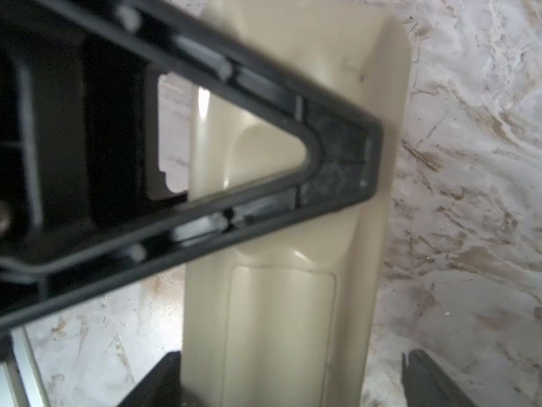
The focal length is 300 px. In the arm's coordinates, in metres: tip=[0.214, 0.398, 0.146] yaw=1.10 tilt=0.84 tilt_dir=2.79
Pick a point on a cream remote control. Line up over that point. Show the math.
Cream remote control: pixel (280, 323)
Going straight down, the gripper lands at: (291, 367)
Offset right in the picture ≈ 0.003 m
Offset up in the picture ≈ 0.013 m
Picture right, in the arm's axes = (cos(yaw), sin(yaw)) = (cos(1.10), sin(1.10)) = (0.454, 0.891)
Picture up, in the arm's axes = (-sin(yaw), cos(yaw)) = (-0.891, 0.454)
Move = offset right * picture right + offset up * picture up = 0.003 * (0.454, 0.891) + 0.013 * (-0.891, 0.454) = (-0.010, 0.009) m
Target = tip + move = (0.214, 0.398) + (-0.010, 0.009) = (0.204, 0.407) m
Distance to move = sqrt((-0.010)^2 + 0.009^2) = 0.013 m
Already lined up (within 0.02 m)? 0.013 < 0.02, so yes
